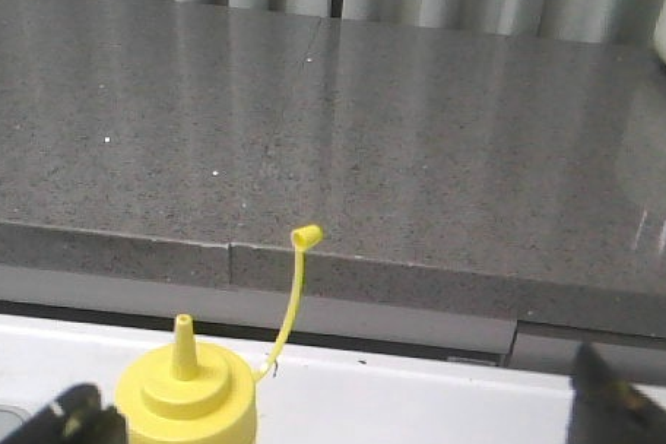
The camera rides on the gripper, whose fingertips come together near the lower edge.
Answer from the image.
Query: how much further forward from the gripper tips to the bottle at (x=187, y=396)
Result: 152 mm
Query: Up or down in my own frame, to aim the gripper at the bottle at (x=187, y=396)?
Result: down
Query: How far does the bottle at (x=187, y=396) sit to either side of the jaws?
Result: 61 mm left
